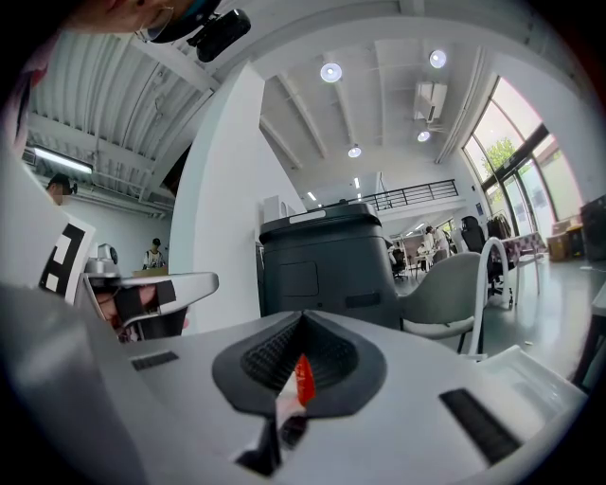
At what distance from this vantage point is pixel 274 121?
13.483ft

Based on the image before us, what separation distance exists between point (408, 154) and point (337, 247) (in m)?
6.60

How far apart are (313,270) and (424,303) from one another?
476mm

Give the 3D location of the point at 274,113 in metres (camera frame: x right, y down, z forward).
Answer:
(-0.973, -4.286, 3.817)

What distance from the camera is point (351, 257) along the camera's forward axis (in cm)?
46.6

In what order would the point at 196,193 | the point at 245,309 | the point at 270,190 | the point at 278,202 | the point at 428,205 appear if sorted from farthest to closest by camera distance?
1. the point at 428,205
2. the point at 270,190
3. the point at 278,202
4. the point at 245,309
5. the point at 196,193

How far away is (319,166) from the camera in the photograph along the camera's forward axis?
597.6 cm

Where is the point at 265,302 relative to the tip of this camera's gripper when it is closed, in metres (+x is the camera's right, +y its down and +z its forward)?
(-0.151, 0.207, 0.457)

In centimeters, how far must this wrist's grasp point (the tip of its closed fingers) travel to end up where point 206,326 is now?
34.1

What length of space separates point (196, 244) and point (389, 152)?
6.75 m

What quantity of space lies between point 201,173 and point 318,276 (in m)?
0.50

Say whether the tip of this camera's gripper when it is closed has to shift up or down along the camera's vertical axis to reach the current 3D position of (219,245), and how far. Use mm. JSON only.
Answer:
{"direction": "up", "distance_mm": 38}

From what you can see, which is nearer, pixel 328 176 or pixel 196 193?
pixel 196 193

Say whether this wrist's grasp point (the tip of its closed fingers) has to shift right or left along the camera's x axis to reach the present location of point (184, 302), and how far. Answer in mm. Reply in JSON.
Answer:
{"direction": "left", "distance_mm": 100}

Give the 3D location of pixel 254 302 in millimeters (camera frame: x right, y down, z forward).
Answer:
(-170, 216, 462)

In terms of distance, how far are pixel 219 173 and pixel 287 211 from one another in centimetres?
170.5

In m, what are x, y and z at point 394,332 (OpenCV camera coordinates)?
(0.049, 0.049, 0.061)

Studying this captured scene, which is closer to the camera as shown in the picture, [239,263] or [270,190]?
[239,263]

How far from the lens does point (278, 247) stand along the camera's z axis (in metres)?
0.56

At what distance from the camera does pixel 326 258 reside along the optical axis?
1.596ft

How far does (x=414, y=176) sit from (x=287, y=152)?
5190mm

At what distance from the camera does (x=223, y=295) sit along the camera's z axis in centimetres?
36.3

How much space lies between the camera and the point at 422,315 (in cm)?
44.7

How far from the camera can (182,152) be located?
1313mm

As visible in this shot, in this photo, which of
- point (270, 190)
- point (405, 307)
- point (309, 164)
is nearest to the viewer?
point (405, 307)

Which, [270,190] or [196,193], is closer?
[196,193]

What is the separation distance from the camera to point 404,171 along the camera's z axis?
15.250ft
